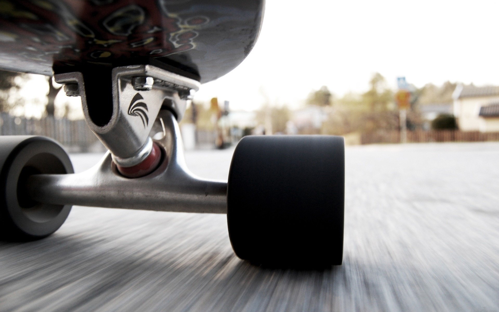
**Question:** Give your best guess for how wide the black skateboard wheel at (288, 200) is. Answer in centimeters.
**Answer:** 6.2 cm

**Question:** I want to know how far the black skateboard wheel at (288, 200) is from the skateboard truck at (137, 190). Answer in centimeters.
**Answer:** 8.3 cm

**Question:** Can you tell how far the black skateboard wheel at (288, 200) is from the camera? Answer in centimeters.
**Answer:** 30.7 cm

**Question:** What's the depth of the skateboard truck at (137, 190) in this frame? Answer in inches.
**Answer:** 12.5 in

